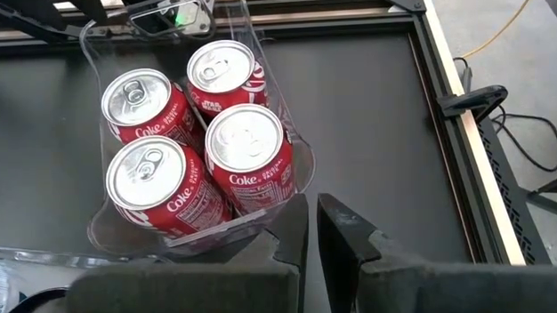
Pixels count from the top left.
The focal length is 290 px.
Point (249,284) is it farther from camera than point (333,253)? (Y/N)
N

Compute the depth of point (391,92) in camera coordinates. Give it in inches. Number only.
15.3

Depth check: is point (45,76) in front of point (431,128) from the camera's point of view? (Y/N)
N

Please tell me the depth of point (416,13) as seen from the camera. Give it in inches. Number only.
16.4

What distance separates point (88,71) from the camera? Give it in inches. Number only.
18.0

